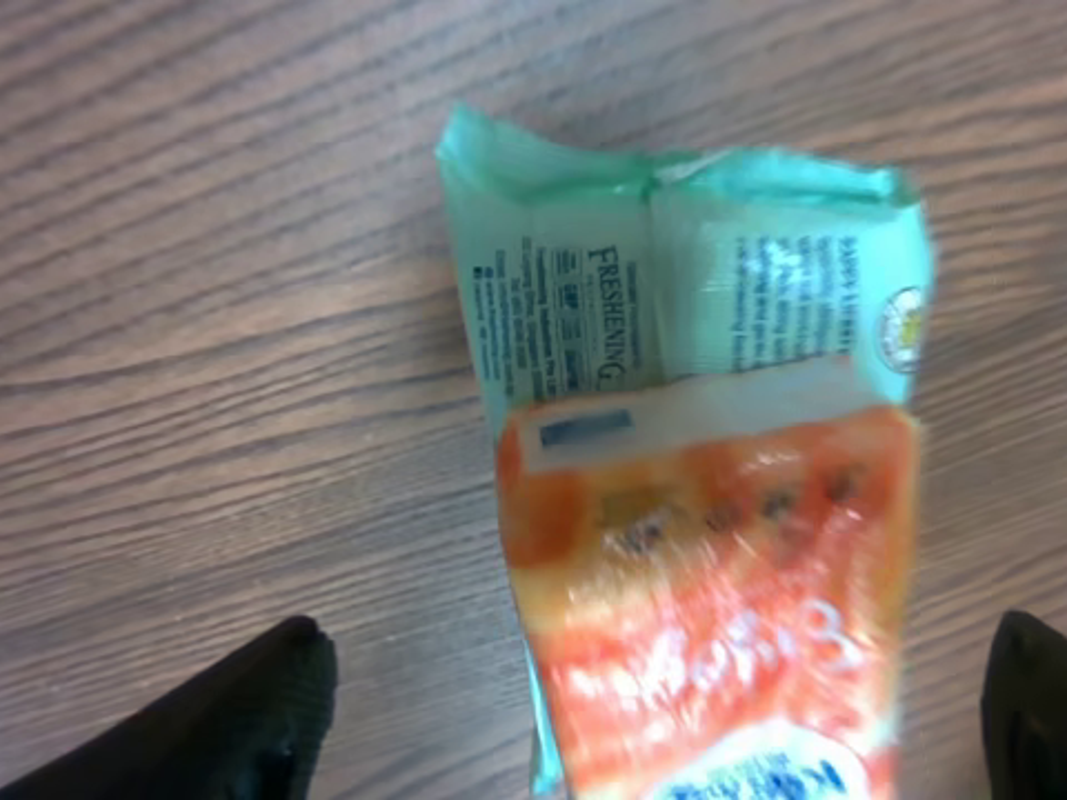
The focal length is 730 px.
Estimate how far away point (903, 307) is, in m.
0.105
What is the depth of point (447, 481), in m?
0.225
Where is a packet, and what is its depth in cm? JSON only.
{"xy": [707, 492], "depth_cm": 8.7}
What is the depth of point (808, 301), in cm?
10.3
